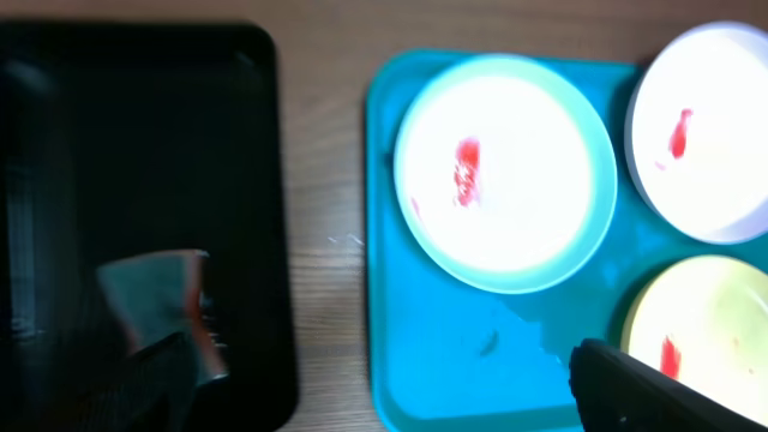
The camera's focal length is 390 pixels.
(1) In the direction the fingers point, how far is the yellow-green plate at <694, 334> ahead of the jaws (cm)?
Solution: 19.1 cm.
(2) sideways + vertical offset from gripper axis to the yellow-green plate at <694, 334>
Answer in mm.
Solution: 273 mm to the right and 171 mm down.
